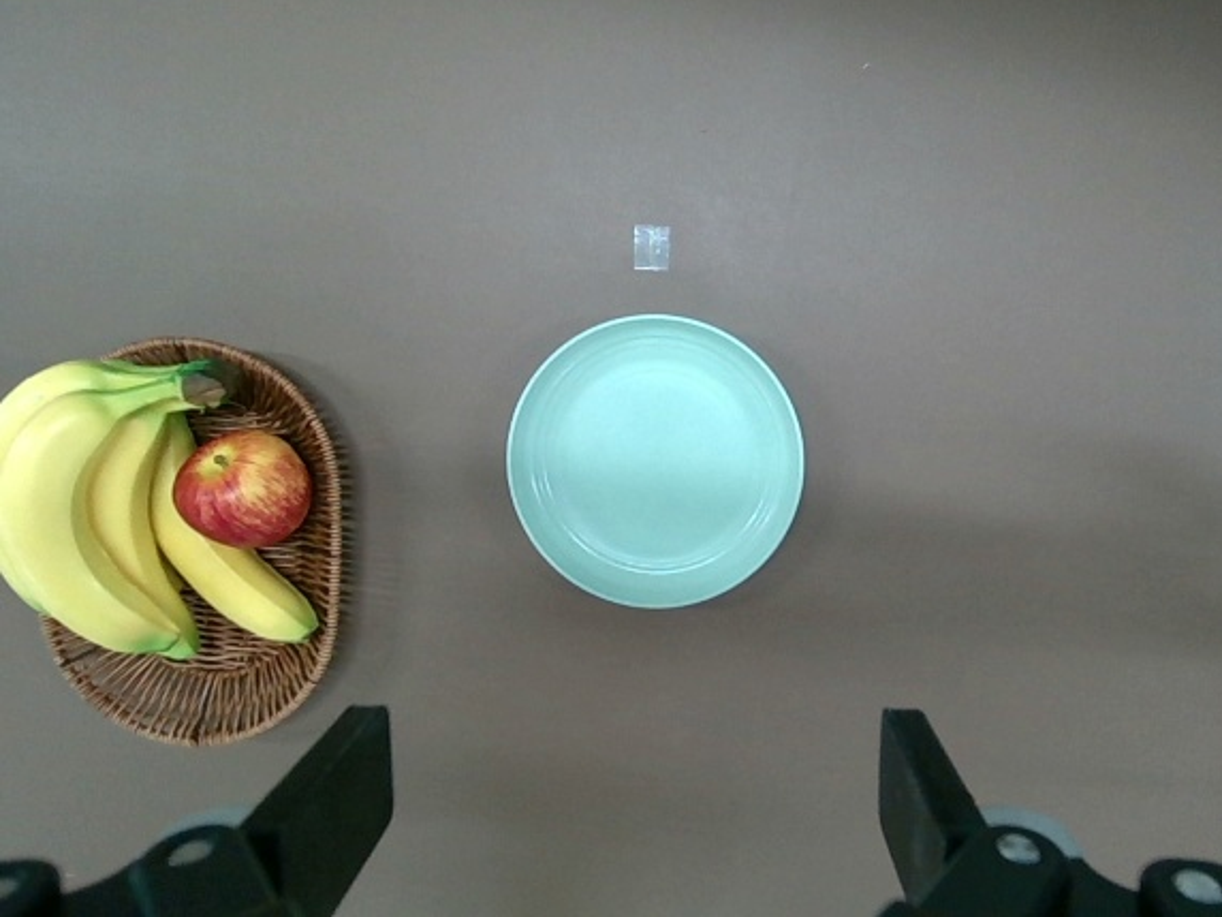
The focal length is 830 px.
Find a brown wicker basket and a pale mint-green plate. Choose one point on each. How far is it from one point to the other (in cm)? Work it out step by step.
Brown wicker basket: pixel (216, 697), depth: about 58.0 cm
Pale mint-green plate: pixel (656, 434), depth: about 56.8 cm
Gap in the image plane: about 36.3 cm
Depth gap = 58.0 - 56.8 = 1.2 cm
Distance = sqrt(gap in the image plane^2 + depth gap^2) = sqrt(36.3^2 + 1.2^2) = 36.3 cm
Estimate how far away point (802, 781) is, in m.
0.60
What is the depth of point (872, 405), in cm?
57.0
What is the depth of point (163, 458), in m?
0.53
